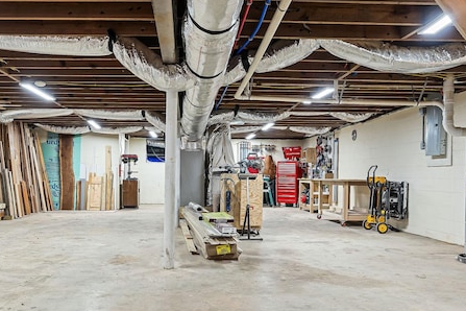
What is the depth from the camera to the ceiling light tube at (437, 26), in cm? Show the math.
Edges: (420, 35), (449, 17)
Actual size across the view: about 31.3 cm
Apparent size = sqrt((449 - 420)^2 + (35 - 17)^2) = 34 px
Focal length: about 370 px
Depth = focal length * actual size / apparent size = 370 * 31.3 / 34 = 340.6 cm
